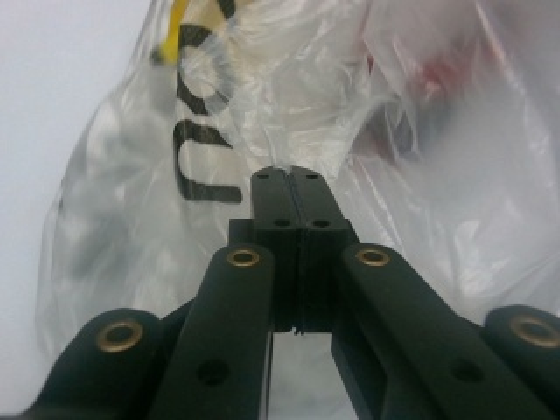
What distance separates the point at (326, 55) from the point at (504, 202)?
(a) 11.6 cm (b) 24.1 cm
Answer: (a)
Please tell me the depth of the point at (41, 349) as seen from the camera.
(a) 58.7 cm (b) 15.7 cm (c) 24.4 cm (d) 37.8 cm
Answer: (b)
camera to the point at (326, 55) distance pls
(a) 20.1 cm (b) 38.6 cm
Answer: (a)
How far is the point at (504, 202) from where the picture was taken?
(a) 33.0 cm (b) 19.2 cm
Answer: (b)
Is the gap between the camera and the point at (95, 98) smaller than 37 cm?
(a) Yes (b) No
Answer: (a)
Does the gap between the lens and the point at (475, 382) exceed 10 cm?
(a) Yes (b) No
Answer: (b)
